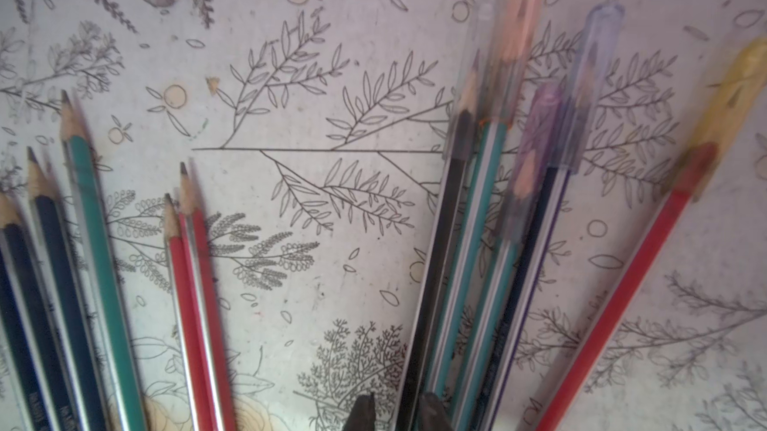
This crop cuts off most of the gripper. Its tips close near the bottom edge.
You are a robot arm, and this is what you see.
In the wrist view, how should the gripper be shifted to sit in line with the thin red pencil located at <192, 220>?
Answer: 73 millimetres left, 49 millimetres up
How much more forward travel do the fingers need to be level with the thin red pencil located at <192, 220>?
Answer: 35 millimetres
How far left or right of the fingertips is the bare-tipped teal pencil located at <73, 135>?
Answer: 118 millimetres left
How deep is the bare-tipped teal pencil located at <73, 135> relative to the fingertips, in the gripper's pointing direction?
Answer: 49 millimetres
